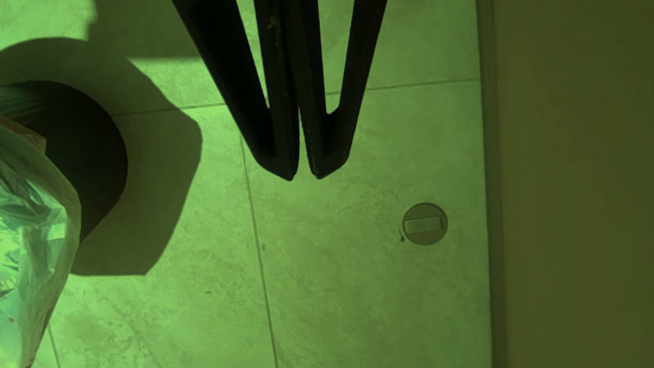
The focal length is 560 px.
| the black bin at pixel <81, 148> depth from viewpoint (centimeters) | 61.4 |
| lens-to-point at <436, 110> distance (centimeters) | 67.3 |
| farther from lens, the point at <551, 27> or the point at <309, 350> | point at <309, 350> |
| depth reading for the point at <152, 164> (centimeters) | 72.0 |
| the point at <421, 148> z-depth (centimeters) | 69.0 |
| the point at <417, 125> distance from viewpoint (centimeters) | 68.0 |
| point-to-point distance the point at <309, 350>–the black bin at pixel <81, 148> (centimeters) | 41.6 |
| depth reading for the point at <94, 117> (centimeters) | 66.9 |
